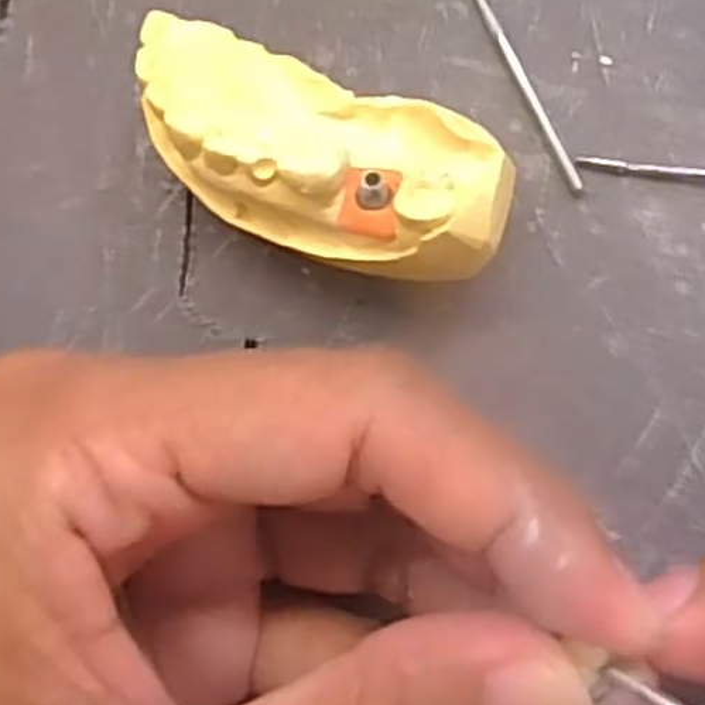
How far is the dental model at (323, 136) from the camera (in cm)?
16.1
